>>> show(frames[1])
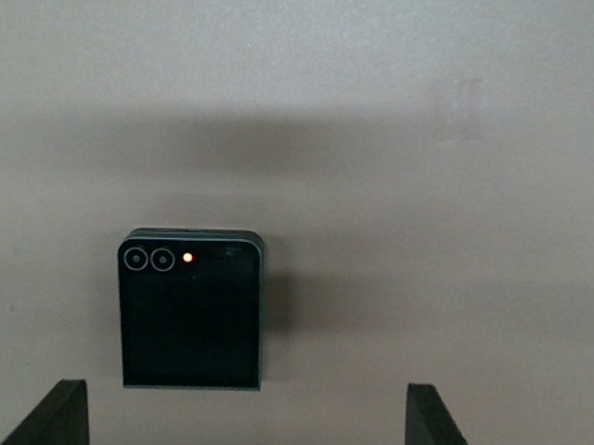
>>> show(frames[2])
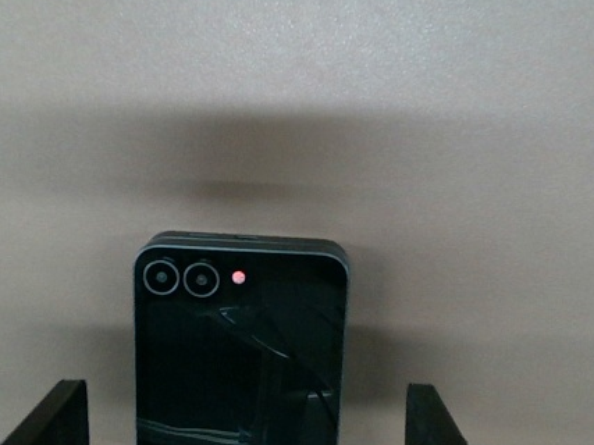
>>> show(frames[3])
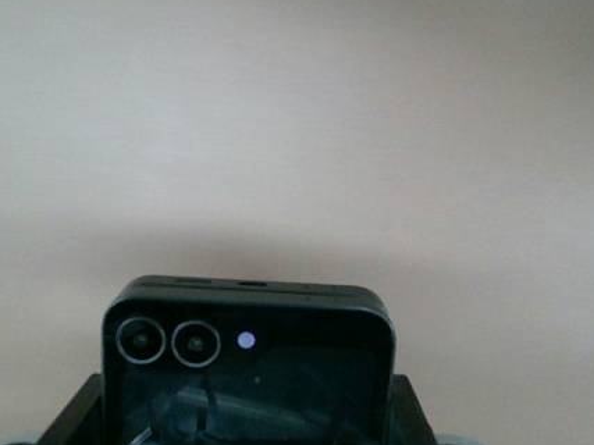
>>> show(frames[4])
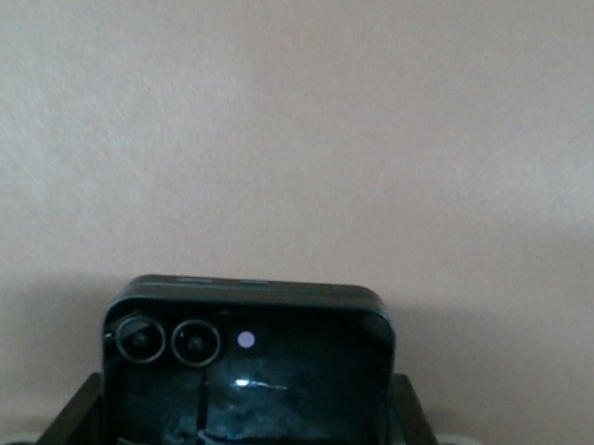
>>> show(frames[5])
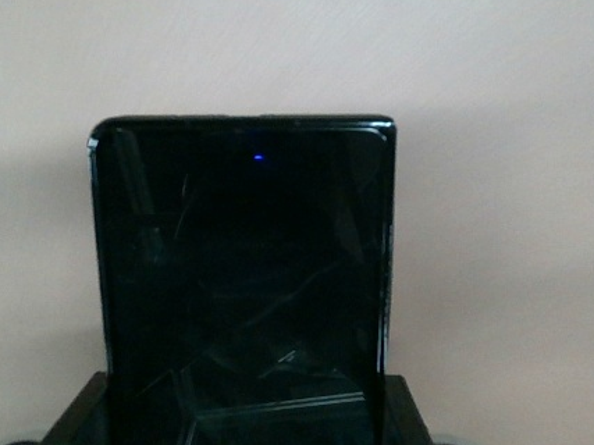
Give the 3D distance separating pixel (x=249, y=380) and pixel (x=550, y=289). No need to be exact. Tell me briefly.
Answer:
Close to 12 cm.
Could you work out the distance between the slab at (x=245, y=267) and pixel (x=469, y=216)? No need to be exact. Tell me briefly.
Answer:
Estimated: 10 cm.
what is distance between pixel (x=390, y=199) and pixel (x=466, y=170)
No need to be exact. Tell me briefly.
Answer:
Best guess: 7 cm.
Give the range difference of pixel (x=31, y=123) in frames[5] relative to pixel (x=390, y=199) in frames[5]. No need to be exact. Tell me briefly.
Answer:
by 5 cm
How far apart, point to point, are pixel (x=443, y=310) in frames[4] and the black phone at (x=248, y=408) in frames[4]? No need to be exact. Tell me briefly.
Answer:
Best guess: 9 cm.
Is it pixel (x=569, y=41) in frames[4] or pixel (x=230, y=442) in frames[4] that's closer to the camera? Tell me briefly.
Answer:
Should be pixel (x=230, y=442) in frames[4].
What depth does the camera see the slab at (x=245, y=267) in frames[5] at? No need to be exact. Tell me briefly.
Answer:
Close to 13 cm.
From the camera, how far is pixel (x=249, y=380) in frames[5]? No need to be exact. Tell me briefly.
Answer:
Around 14 cm.
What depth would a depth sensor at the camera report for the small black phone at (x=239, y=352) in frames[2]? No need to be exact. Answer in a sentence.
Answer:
Its depth is about 18 cm.
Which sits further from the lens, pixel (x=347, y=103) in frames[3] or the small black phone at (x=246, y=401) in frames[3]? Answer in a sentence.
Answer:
That's pixel (x=347, y=103) in frames[3].
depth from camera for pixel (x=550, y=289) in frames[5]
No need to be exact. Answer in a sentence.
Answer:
It's roughly 20 cm from the lens.
